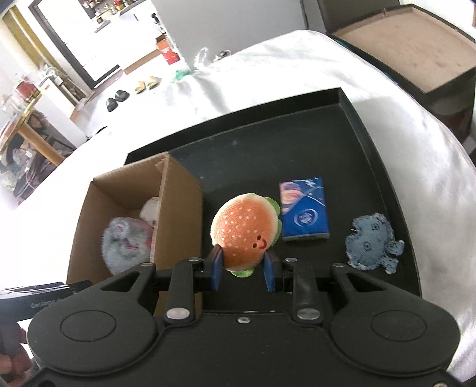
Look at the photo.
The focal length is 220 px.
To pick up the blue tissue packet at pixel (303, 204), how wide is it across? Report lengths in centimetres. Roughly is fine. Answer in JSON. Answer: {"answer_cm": 5}
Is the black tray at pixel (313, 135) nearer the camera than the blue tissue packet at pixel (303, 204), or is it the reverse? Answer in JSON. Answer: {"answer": "blue tissue packet"}
